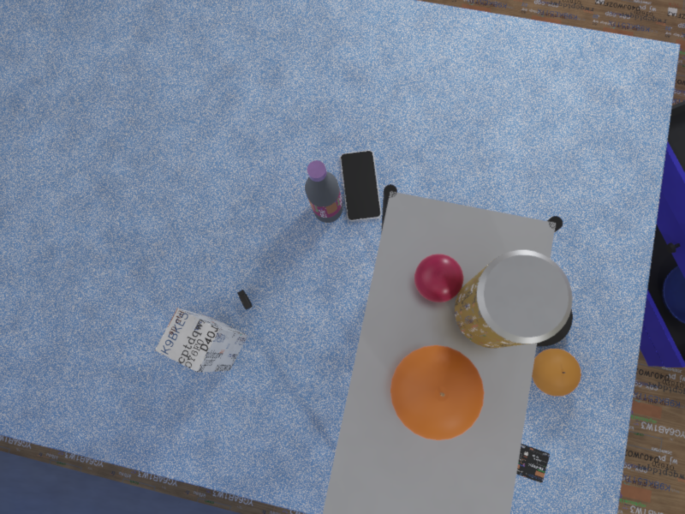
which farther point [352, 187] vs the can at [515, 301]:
point [352, 187]
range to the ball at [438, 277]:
480 mm
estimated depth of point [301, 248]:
1121 mm
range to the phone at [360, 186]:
1129 mm
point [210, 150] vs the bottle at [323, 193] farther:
point [210, 150]
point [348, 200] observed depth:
1125 mm
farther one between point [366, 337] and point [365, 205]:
point [365, 205]
